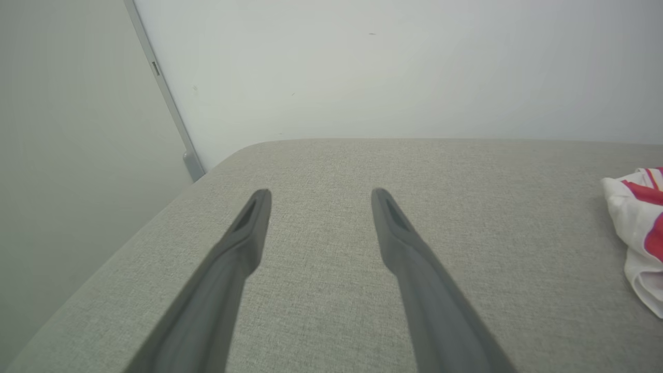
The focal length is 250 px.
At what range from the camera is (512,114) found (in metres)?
0.550

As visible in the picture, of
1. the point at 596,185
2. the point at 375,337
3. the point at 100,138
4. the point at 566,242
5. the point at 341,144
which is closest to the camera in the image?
the point at 375,337

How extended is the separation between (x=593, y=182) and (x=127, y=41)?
0.954 metres

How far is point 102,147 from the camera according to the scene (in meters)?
0.589

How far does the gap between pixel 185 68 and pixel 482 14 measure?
73.9 cm

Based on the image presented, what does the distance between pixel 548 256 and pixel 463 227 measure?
0.069 meters

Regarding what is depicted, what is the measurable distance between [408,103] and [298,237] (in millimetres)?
465

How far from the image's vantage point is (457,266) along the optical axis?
210 millimetres

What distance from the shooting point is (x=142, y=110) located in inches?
26.74

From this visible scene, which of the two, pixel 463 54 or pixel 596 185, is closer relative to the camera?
pixel 596 185

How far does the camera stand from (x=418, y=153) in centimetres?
39.1

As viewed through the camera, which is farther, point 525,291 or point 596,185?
point 596,185

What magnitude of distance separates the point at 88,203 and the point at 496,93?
3.124ft

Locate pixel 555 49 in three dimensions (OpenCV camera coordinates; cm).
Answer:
(43.8, -24.9, 46.7)

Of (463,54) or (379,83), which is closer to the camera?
(463,54)

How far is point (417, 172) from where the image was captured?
33.6 centimetres

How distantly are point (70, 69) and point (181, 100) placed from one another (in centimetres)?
27.6

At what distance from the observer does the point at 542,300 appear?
0.582 feet

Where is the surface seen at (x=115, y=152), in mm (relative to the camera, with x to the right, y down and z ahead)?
(-538, -65, 619)

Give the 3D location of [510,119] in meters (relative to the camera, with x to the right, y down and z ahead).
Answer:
(0.405, -0.131, 0.557)

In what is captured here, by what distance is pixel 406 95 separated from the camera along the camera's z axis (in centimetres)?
58.8

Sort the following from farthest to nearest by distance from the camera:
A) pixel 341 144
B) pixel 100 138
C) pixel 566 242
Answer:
pixel 100 138
pixel 341 144
pixel 566 242

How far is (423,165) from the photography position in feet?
1.148
